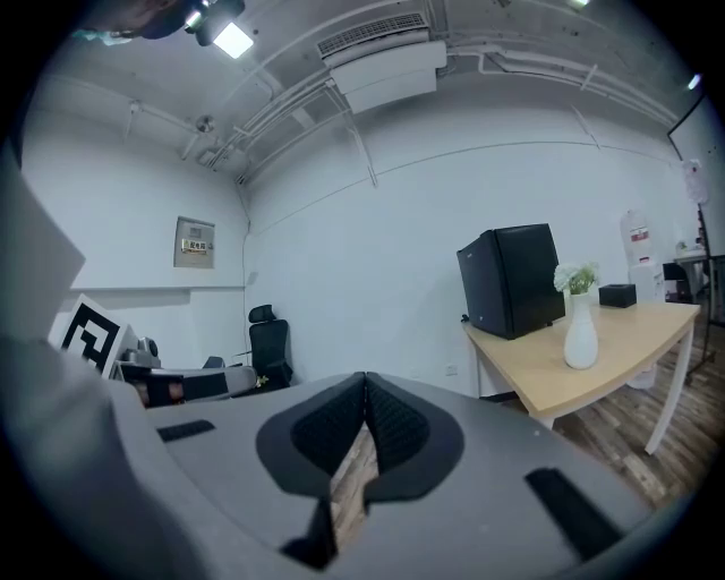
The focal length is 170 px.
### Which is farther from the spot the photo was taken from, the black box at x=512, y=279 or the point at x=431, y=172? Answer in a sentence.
That would be the point at x=431, y=172.

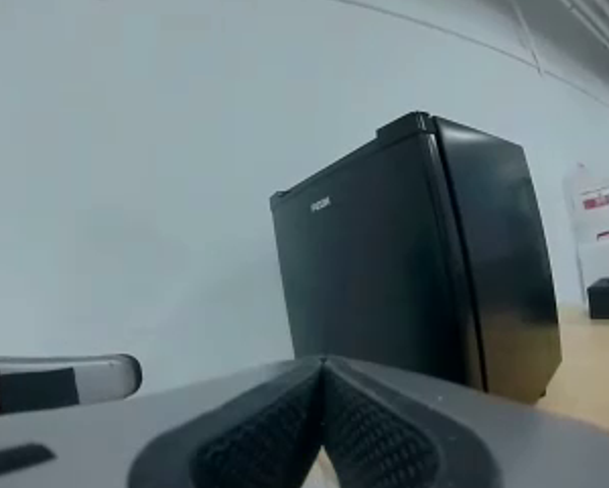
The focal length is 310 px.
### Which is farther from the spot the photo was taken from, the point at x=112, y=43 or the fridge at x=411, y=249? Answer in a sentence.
That would be the point at x=112, y=43.

